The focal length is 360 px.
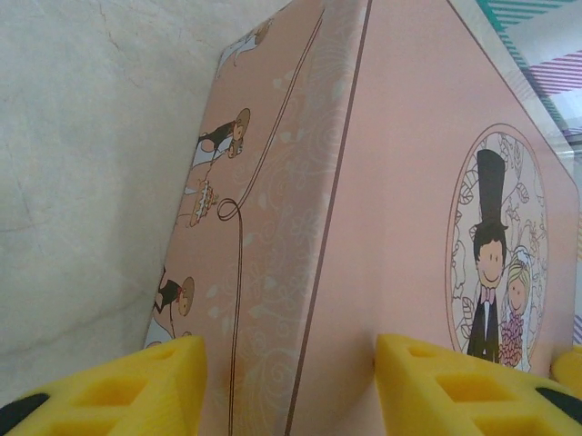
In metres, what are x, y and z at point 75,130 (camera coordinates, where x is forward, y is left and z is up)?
(0.124, 0.074, 0.031)

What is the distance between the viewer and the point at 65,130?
0.400 ft

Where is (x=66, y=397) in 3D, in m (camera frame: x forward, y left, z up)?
(0.062, 0.038, -0.031)

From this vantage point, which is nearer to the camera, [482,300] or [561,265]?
[482,300]

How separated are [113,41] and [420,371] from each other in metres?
0.146

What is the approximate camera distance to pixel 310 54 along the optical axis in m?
0.103

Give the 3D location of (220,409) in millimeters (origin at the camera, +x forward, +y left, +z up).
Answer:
(87, 16, -46)

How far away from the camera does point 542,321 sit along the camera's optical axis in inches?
7.03

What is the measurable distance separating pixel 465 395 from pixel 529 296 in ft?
0.406

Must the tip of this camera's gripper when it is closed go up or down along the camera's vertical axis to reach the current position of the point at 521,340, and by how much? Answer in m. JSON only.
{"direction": "down", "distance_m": 0.020}

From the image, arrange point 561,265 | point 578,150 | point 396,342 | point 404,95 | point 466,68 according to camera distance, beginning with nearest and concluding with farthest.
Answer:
point 396,342 → point 404,95 → point 466,68 → point 561,265 → point 578,150

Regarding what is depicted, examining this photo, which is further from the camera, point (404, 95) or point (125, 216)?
point (125, 216)

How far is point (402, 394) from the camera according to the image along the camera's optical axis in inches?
2.89

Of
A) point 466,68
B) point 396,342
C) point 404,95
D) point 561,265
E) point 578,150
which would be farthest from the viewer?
point 578,150

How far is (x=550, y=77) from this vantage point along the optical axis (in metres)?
0.486

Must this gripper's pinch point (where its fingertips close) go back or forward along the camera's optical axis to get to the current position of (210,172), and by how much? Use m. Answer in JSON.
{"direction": "forward", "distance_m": 0.038}

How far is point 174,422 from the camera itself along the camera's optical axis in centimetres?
6.9

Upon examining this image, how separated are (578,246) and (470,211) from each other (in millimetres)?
154

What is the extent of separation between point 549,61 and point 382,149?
513mm

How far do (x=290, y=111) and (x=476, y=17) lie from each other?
341mm

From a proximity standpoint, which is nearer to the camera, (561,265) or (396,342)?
(396,342)

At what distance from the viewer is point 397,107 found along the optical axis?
10.2 cm

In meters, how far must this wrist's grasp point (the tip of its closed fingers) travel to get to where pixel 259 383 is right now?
0.015

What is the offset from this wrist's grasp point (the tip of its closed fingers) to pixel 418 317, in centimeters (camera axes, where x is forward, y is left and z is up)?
(1.4, -3.9, 0.6)

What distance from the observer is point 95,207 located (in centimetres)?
12.8

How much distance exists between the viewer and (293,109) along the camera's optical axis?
10.2 cm

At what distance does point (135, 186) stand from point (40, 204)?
0.105 feet
